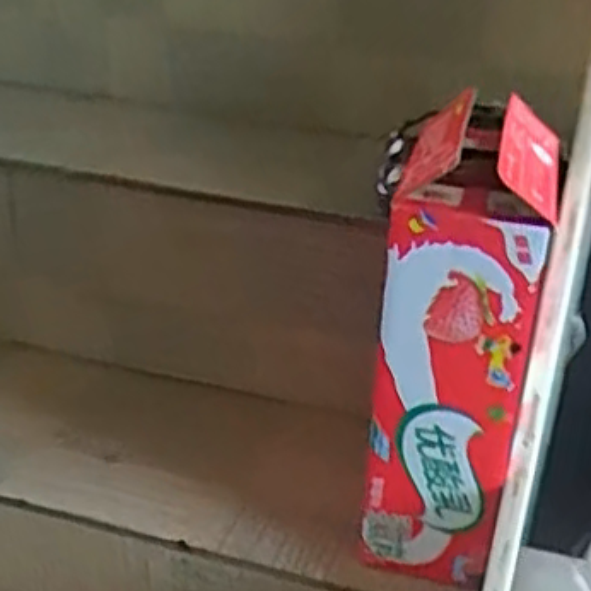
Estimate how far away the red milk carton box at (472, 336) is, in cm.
82.4
